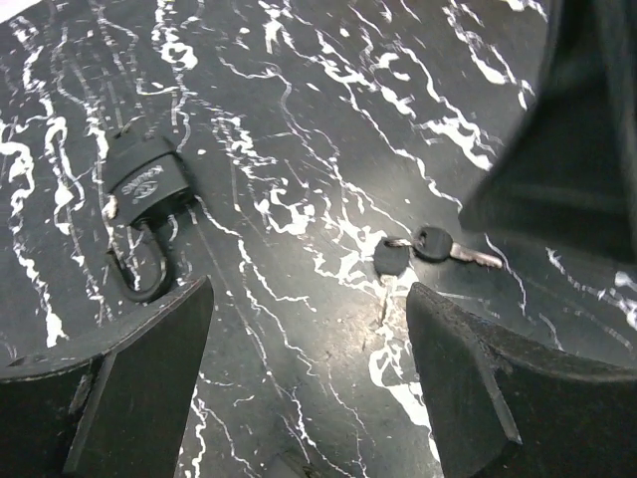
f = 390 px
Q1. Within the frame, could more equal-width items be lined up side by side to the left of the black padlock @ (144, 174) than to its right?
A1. No.

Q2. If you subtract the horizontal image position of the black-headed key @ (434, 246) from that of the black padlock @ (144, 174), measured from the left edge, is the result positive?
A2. No.

